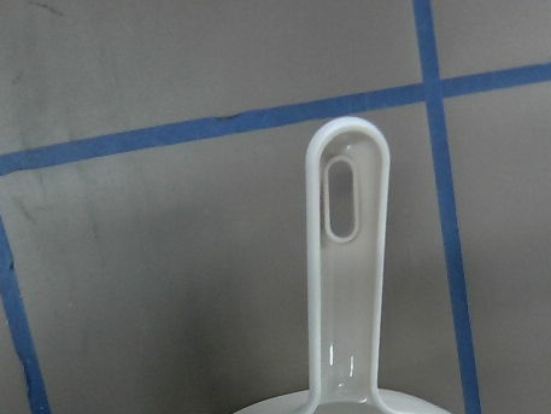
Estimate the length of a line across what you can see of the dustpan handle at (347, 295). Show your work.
Real span ≈ 15.6 cm
Endpoints: (347, 117), (347, 400)
Span in the image = 400 - 117 = 283 px
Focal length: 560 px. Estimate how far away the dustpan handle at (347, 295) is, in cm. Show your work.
Depth = focal length × real span / span in the image = 560 × 15.6 / 283 = 30.9 cm
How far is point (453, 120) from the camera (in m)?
0.308
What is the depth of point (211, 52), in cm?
28.8
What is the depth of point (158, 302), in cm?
30.2
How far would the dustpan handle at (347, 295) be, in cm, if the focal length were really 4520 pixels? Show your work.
Depth = focal length × real span / span in the image = 4520 × 15.6 / 283 = 249.2 cm
